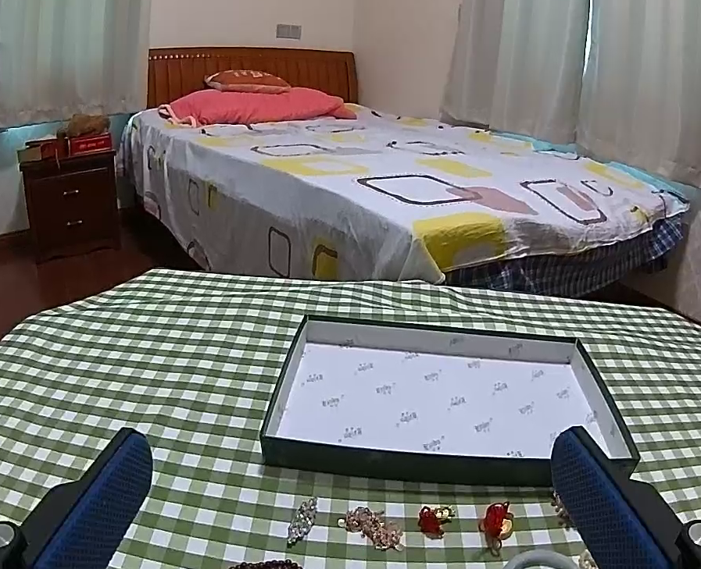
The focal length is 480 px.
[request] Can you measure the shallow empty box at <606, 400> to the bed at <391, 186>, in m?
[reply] 0.68
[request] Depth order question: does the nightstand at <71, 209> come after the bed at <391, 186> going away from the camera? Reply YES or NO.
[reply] YES
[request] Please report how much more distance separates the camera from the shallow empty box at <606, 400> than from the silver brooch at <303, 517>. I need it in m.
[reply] 0.10
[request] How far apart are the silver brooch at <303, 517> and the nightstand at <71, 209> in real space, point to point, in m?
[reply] 2.09
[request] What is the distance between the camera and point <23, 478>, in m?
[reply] 0.32
